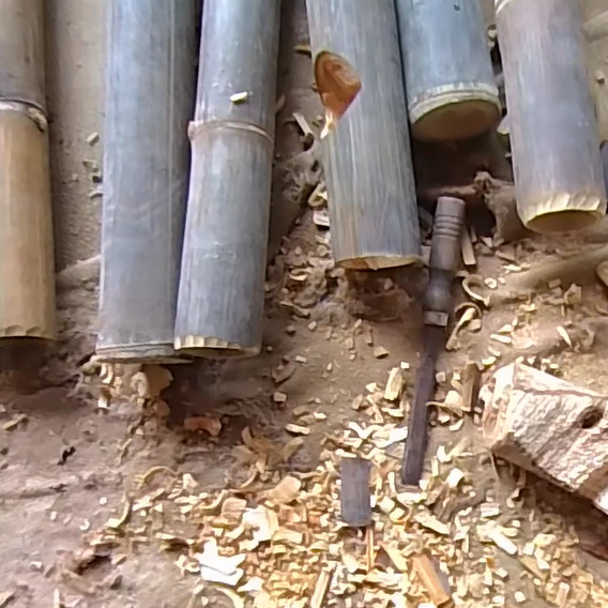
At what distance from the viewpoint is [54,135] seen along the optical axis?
60.4cm

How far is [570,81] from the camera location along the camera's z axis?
45.8 cm

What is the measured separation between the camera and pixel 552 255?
0.515m

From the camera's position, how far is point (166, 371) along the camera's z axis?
1.804 ft

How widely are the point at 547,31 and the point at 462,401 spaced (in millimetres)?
298

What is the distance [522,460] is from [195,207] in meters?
0.318

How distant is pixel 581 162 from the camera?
0.442 metres

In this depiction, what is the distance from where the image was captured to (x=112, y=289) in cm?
50.2

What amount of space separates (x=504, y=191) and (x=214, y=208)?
236 millimetres

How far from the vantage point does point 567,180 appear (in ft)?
1.440

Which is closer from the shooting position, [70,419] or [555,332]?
[555,332]

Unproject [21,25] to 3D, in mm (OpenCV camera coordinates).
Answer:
(-245, -243, 578)

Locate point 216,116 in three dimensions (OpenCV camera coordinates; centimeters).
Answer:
(-6.8, -14.8, 50.5)

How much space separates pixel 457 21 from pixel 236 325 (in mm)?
297

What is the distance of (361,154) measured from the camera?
19.02 inches

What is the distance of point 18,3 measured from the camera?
0.577 meters

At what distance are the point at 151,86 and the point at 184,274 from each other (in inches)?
6.43

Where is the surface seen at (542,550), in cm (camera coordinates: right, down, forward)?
(18.8, 19.5, 46.6)

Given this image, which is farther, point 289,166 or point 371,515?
point 289,166

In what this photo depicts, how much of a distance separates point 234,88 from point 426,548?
1.318 feet
